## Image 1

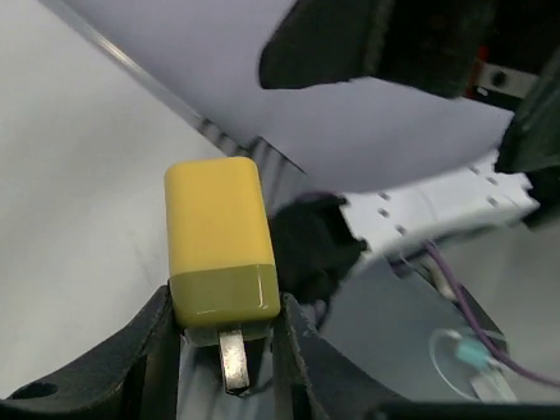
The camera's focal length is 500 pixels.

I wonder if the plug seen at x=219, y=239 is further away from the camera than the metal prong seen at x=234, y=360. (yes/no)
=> yes
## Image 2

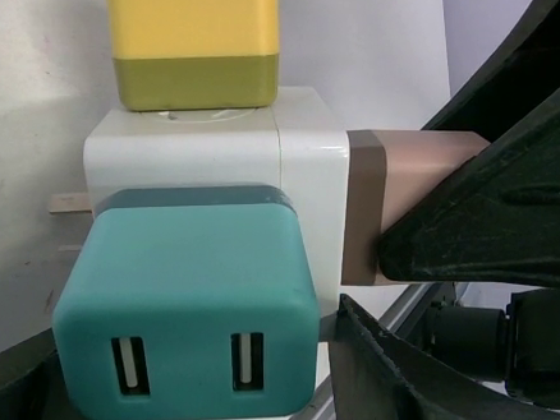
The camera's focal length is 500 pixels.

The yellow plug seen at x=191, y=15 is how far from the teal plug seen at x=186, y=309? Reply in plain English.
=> The teal plug seen at x=186, y=309 and the yellow plug seen at x=191, y=15 are 3 inches apart.
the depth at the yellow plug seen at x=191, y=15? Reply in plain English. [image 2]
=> Along the camera's viewing axis, the yellow plug seen at x=191, y=15 is 5 inches out.
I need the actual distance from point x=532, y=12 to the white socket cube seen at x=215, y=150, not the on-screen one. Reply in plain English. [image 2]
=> The direct distance between point x=532, y=12 and the white socket cube seen at x=215, y=150 works out to 4 inches.
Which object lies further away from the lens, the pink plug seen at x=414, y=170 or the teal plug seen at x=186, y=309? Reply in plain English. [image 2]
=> Of the pink plug seen at x=414, y=170 and the teal plug seen at x=186, y=309, the more remote from the camera is the pink plug.
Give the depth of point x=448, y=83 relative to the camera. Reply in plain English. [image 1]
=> The range from the camera to point x=448, y=83 is 8 inches.
